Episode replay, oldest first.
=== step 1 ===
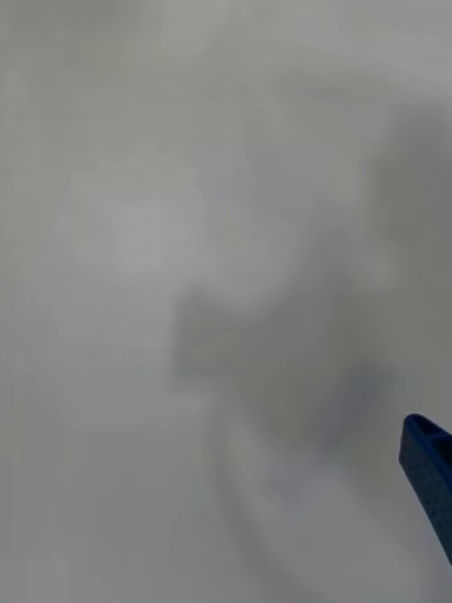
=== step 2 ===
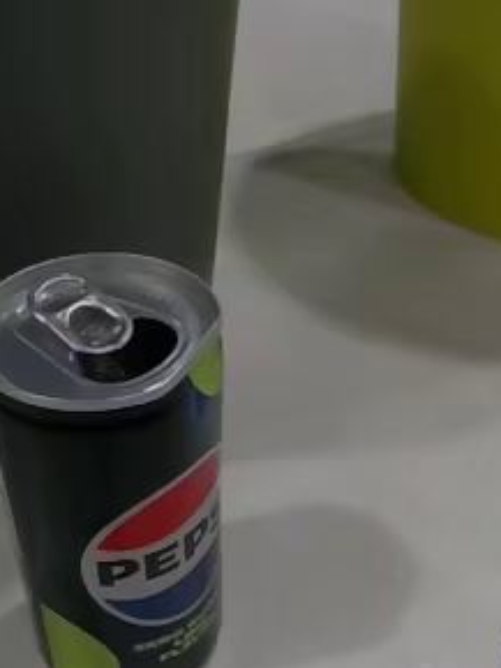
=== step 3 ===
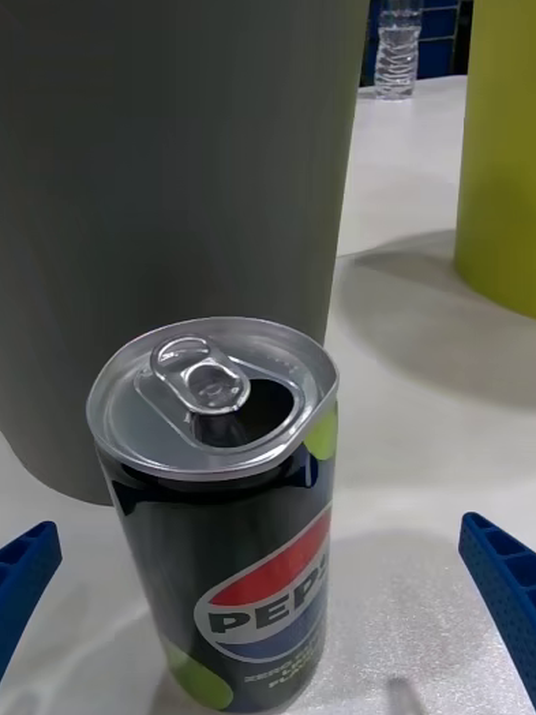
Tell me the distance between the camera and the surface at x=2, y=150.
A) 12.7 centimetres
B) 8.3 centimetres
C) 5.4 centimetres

A) 12.7 centimetres

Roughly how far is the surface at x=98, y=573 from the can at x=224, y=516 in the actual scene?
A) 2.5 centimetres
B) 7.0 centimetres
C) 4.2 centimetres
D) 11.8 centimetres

D) 11.8 centimetres

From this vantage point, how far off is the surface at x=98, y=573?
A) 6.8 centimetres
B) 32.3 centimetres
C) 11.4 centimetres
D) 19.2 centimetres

D) 19.2 centimetres

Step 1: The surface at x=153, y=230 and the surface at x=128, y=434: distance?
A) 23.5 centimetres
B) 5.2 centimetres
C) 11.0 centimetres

C) 11.0 centimetres

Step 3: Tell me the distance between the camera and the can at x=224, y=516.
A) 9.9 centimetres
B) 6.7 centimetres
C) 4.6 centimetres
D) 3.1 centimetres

A) 9.9 centimetres

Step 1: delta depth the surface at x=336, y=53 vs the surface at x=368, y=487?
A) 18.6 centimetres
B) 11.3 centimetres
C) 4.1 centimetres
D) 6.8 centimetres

D) 6.8 centimetres

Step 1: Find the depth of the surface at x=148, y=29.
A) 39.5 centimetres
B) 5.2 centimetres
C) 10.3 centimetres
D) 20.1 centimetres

A) 39.5 centimetres

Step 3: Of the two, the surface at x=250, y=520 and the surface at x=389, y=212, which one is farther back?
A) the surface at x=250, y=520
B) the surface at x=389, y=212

B) the surface at x=389, y=212

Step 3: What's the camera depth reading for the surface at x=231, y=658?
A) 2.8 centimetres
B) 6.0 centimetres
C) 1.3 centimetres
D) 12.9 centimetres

D) 12.9 centimetres

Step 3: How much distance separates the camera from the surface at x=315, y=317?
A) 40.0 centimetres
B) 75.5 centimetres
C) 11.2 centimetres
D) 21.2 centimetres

D) 21.2 centimetres

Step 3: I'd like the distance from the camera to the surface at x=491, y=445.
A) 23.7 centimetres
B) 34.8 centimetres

A) 23.7 centimetres

